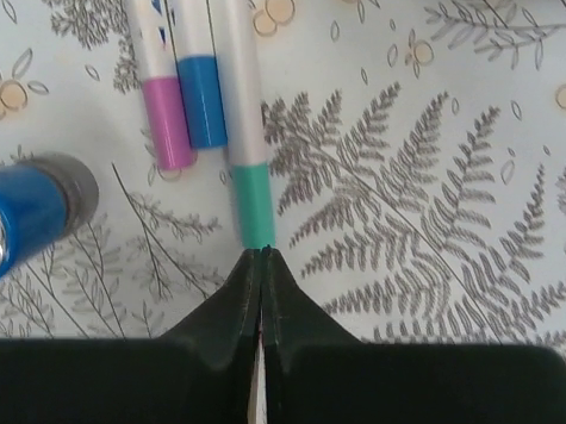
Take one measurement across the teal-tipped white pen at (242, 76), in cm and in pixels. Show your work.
Physical size ≈ 1.3 cm
Opposite edges: (219, 79), (259, 74)
Size in the image = √((259 - 219)² + (79 - 74)²) = 40 px
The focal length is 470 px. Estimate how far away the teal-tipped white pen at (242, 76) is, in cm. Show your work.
Depth = focal length × physical size / size in the image = 470 × 1.3 / 40 = 15.3 cm
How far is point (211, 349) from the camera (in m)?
0.072
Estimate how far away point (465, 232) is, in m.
0.175
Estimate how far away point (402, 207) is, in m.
0.172
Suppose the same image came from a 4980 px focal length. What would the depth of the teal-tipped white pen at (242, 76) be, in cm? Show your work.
Depth = focal length × physical size / size in the image = 4980 × 1.3 / 40 = 161.8 cm
